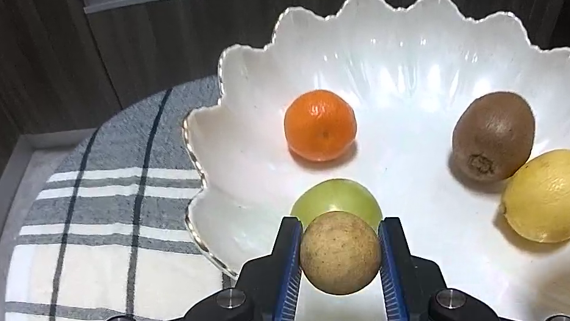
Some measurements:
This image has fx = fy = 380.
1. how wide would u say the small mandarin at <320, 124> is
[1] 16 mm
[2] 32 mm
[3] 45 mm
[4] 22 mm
3
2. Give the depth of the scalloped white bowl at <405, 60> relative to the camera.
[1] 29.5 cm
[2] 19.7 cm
1
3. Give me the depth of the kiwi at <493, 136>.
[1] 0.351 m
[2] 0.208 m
2
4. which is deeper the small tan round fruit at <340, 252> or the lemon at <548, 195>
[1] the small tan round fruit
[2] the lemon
2
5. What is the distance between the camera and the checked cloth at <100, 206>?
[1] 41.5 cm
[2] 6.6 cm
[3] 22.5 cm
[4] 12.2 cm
3
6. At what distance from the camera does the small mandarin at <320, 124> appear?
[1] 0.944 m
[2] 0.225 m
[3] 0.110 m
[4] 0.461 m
2
